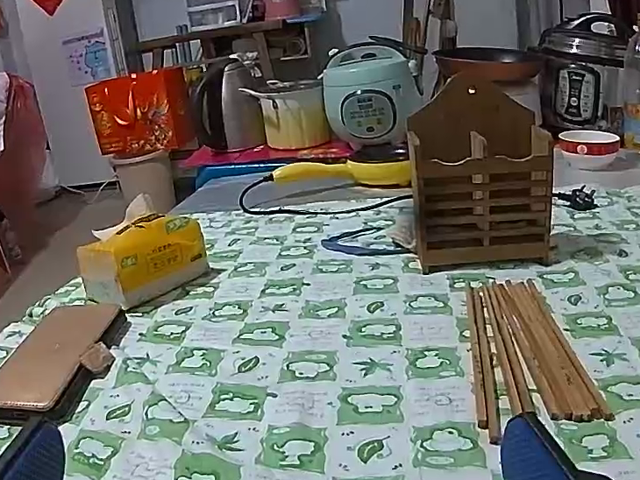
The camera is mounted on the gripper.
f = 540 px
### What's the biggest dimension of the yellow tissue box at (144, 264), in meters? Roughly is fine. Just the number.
0.14

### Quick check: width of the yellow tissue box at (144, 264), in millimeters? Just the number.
84

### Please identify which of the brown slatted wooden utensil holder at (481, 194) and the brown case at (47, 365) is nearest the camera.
brown case

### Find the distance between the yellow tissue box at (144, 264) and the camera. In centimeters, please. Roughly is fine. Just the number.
54

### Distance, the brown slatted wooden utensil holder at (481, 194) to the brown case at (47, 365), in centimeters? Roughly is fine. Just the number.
44

